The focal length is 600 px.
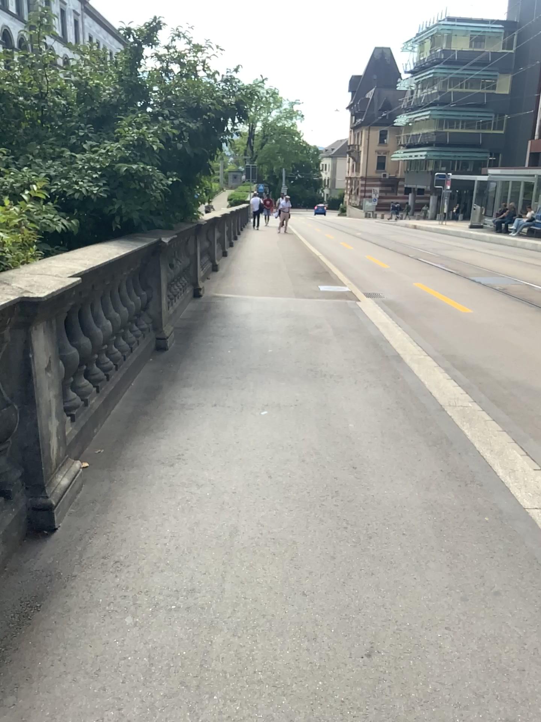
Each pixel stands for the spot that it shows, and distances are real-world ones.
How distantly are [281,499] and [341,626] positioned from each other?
37.3 inches

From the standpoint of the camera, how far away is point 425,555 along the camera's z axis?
259 centimetres

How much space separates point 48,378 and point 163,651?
1.24 meters

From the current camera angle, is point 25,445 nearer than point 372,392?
Yes

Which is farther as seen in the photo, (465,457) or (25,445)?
(465,457)

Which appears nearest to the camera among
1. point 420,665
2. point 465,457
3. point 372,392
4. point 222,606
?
point 420,665

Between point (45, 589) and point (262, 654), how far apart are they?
0.87 metres

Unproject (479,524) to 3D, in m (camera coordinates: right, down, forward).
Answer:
(1.00, 0.82, 2.86)

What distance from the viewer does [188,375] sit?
490 cm

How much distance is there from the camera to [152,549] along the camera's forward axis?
2.53 meters

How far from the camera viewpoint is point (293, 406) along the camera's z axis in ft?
14.0

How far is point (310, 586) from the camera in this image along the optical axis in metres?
2.33

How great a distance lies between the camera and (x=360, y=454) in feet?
11.8

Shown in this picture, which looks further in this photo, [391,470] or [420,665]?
[391,470]

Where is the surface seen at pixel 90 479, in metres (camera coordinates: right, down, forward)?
(-0.92, 0.65, 3.07)

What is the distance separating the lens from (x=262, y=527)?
275 cm

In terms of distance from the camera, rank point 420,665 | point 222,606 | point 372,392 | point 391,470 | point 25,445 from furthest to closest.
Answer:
point 372,392 → point 391,470 → point 25,445 → point 222,606 → point 420,665

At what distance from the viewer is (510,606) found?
7.45 ft

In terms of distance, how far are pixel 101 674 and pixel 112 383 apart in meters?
2.25

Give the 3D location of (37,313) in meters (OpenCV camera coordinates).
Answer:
(-0.92, -0.16, 2.37)

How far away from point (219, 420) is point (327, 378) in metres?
1.18

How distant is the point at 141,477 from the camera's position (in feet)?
10.4

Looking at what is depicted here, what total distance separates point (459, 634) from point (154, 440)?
2.11 m
